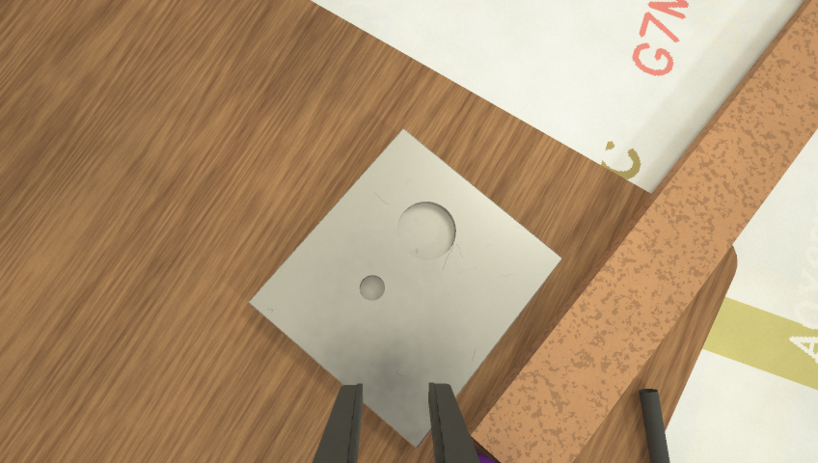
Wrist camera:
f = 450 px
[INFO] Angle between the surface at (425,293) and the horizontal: 0 deg
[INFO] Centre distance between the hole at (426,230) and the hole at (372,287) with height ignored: 0.029 m
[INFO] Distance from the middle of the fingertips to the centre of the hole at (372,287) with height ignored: 0.029 m
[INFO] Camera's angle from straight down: 10 deg
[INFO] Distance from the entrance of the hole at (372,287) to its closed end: 0.007 m
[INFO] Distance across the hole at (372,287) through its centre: 0.009 m
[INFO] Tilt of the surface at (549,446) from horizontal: 0 deg
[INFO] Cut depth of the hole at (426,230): 0.004 m
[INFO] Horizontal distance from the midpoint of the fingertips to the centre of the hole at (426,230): 0.051 m
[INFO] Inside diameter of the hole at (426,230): 0.022 m
